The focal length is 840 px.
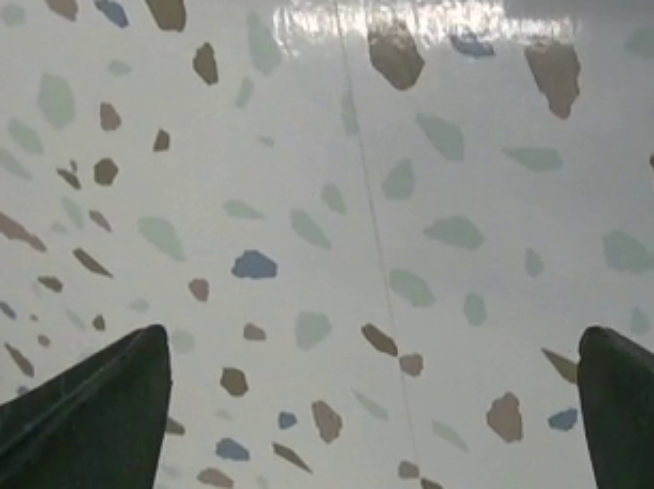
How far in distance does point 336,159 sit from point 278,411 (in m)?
0.12

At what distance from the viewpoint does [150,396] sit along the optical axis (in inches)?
5.40

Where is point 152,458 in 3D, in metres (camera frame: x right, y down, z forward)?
(-0.028, 0.035, 0.138)

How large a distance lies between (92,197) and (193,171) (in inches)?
2.02

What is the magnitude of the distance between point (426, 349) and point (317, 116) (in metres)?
0.08

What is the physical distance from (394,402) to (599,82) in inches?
5.31

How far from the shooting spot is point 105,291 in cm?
32.8

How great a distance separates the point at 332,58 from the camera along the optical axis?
0.22 metres

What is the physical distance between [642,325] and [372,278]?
79mm

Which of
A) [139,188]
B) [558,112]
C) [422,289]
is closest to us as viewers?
[558,112]

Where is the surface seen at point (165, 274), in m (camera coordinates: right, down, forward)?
(-0.057, 0.011, 0.303)

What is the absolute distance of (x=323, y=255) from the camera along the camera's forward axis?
0.26 meters

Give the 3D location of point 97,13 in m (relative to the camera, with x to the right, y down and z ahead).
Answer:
(-0.068, -0.068, 0.252)

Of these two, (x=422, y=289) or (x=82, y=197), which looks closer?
(x=422, y=289)

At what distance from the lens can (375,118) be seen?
8.78 inches

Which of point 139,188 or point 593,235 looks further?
point 139,188

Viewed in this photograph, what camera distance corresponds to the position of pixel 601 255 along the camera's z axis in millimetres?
211

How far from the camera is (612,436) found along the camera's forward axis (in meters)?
0.13

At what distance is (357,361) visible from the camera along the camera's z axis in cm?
27.8

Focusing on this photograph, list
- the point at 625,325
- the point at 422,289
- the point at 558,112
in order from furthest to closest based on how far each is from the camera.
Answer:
the point at 422,289 → the point at 625,325 → the point at 558,112

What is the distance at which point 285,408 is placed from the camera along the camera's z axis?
0.31m

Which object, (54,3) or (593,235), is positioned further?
(54,3)

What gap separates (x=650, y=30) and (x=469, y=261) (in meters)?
0.08
